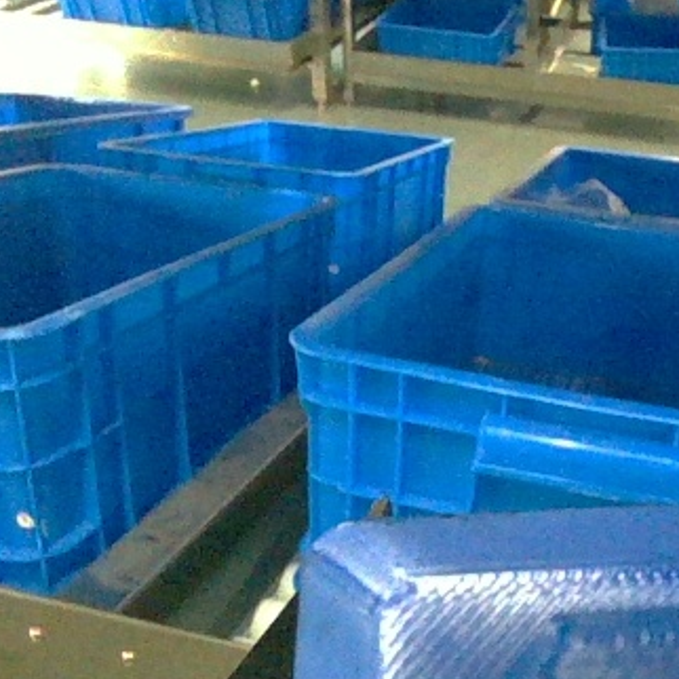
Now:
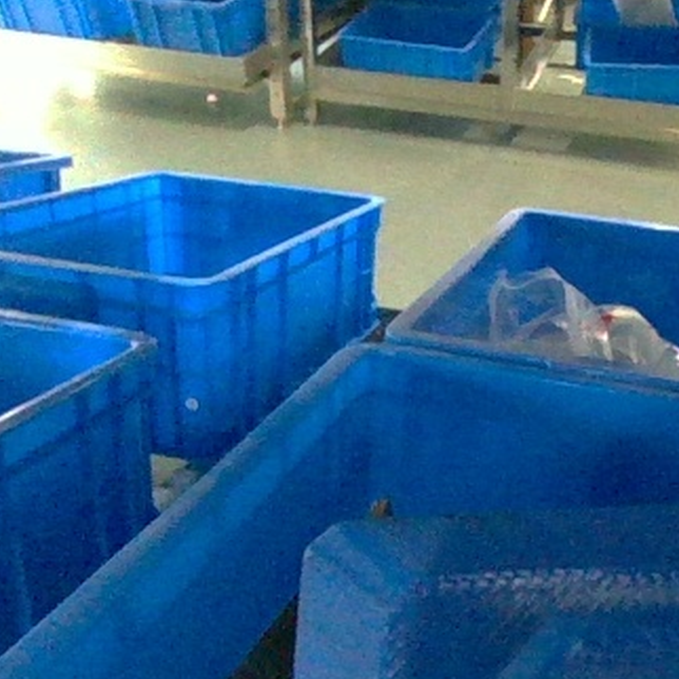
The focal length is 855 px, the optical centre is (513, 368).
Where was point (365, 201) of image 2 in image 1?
[437, 140]
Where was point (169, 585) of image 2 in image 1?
[404, 294]
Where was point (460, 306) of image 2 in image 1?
[530, 201]
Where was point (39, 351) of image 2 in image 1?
[247, 207]
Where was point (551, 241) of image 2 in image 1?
[588, 172]
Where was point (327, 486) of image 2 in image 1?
[459, 292]
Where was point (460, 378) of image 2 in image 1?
[544, 228]
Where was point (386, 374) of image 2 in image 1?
[495, 224]
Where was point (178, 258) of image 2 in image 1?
hidden
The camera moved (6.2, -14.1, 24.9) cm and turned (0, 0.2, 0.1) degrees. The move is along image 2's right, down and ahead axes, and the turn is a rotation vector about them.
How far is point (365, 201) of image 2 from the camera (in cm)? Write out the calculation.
Same point in image 1: (437, 140)
Lens distortion: small
Corrected for the turn = (437, 140) rotated by (0, -0.2, -0.1) degrees = (434, 140)
Parallax in x = 434 - 365 = 69 px
Pixels from centre = 434 - 513 = -79 px
Depth = (focal length * move right - pixels from centre * move ahead) / parallax = (855 * 6.2 - (-79) * 24.9) / 69 = (5301 - (-1967.1)) / 69 = 7268.1 / 69 = 105.3 cm
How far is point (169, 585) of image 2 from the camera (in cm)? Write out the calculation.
Same point in image 1: (404, 294)
Lens distortion: small
Corrected for the turn = (404, 294) rotated by (0, -0.2, -0.1) degrees = (401, 294)
Parallax in y = 294 - 585 = -291 px
Pixels from centre = 294 - 368 = -74 px
Depth = (focal length * move down - pixels from centre * move ahead) / parallax = (855 * (-14.1) - (-74) * 24.9) / (-291) = (-12055.5 - (-1842.6)) / (-291) = -10212.9 / (-291) = 35.1 cm
